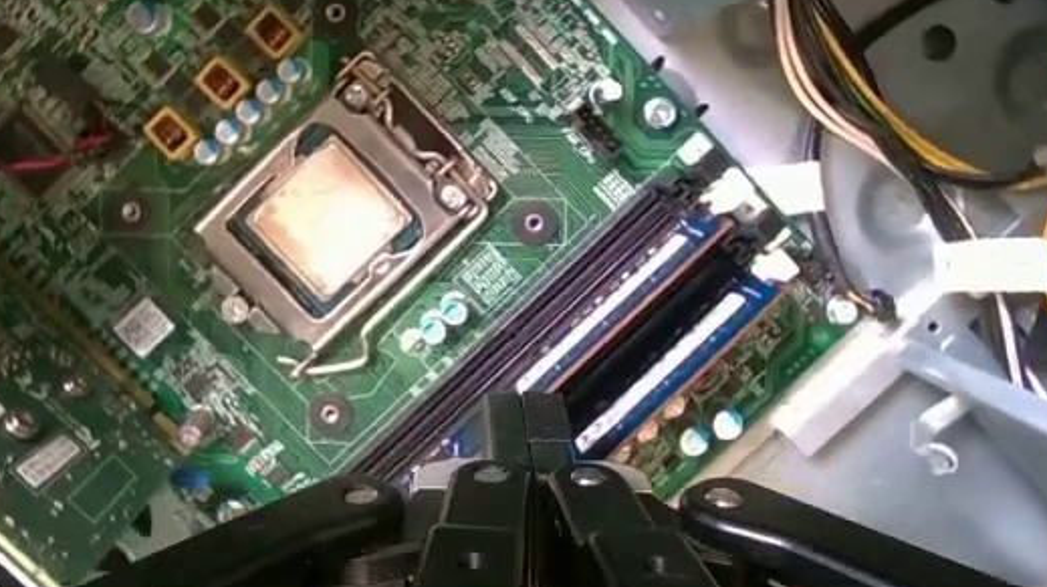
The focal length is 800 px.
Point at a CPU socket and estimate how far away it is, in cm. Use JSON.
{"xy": [370, 192], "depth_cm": 20.5}
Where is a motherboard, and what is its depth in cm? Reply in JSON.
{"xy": [277, 166], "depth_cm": 20.5}
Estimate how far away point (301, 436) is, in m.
0.215
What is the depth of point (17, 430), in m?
0.163
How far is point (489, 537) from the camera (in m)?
0.099
